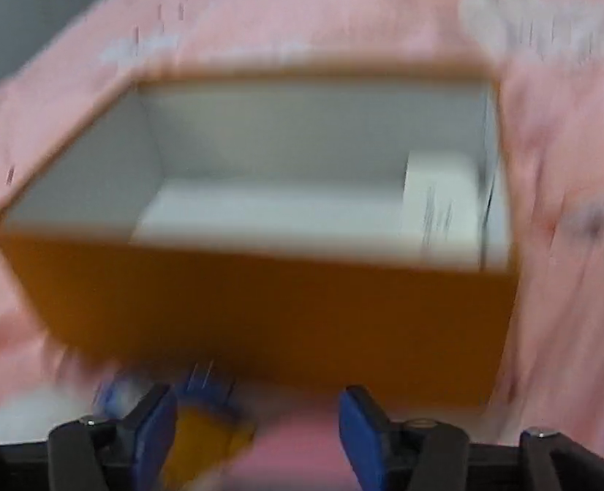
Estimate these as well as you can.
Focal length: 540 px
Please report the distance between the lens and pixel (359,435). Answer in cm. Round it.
11 centimetres
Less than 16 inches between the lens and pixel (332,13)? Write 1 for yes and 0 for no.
0
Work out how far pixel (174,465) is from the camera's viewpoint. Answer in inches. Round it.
10 inches
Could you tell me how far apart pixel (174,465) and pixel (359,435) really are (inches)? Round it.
7 inches
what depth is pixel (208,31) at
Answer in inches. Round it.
24 inches
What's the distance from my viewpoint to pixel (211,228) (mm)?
459 millimetres
